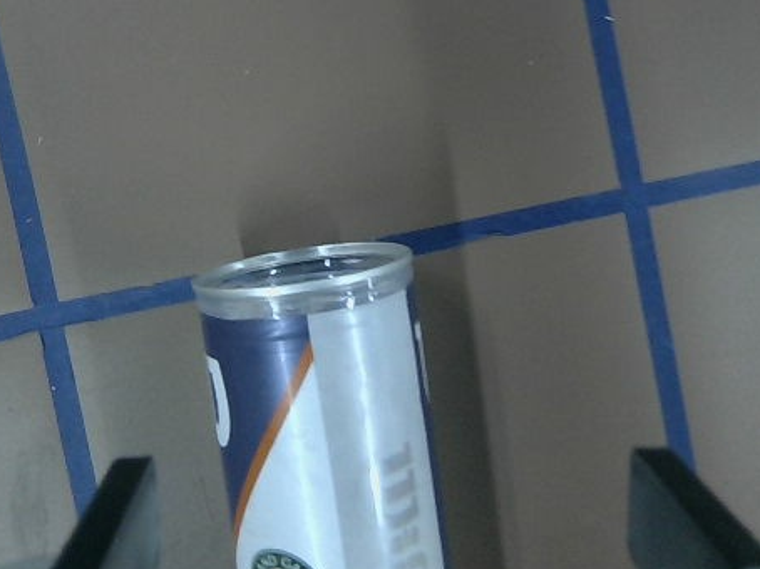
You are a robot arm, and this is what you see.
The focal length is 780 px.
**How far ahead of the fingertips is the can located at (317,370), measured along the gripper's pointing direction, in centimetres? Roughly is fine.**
8 cm

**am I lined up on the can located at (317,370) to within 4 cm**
Yes

